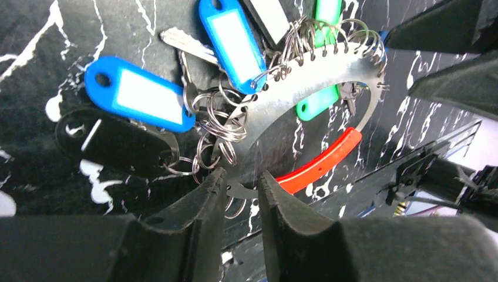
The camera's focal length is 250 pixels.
Prompt: If the goal is to get the black-tagged key @ (97, 138) farther from the photo's vertical midline, should I tap its right or left side?
Response: right

Prompt: To move the blue tag @ (128, 92) closer to the middle of the picture, which way would it have to go, left or right?
Response: right

Prompt: Hit the black-tagged key @ (97, 138) sideways toward the nearest side edge of the frame. Which way is that, left or right?
Response: left

Prompt: With col = 1 - int(2 * x / width), which index would the blue tag @ (128, 92) get, column 0 or column 1?
Response: column 1

